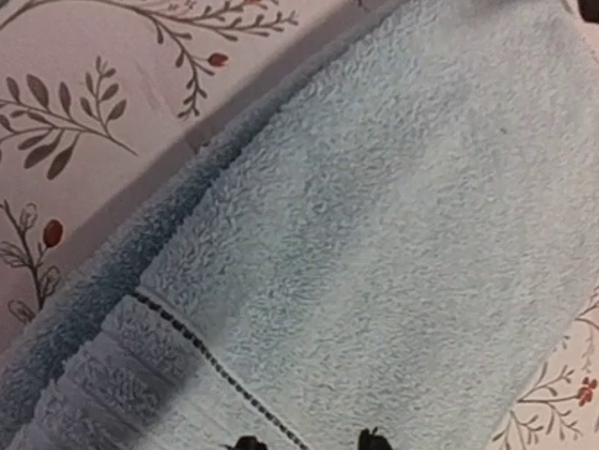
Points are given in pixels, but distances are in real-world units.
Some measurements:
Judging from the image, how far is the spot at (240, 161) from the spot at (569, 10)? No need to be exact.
Looks like 208 mm.
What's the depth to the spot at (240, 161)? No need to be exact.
145 mm or so.
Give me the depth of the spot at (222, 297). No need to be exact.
Approximately 139 mm.
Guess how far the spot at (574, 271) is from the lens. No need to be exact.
About 195 mm.
